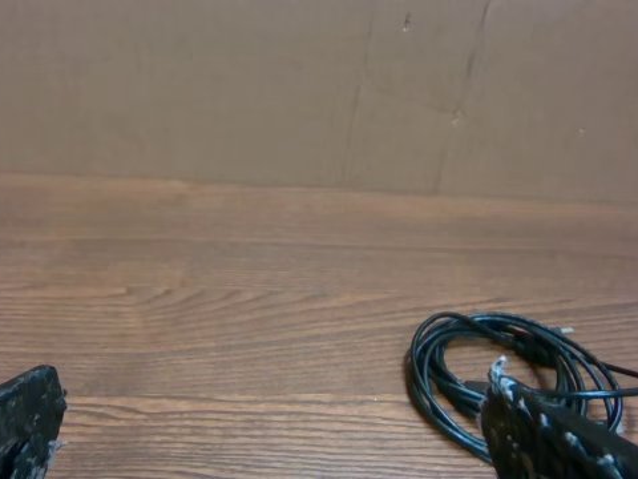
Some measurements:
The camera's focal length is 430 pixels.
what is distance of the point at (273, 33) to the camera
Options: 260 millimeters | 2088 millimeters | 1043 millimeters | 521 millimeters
521 millimeters
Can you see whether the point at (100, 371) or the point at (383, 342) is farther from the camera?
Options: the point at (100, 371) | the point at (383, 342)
the point at (383, 342)
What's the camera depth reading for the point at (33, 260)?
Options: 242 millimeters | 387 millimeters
387 millimeters
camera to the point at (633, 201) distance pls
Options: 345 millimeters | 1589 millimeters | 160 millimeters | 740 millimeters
740 millimeters
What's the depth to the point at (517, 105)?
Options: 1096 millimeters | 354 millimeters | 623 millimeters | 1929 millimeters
623 millimeters
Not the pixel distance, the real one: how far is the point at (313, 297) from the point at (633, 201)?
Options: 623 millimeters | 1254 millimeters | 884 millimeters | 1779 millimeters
623 millimeters
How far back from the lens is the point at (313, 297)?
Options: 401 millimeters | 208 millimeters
401 millimeters
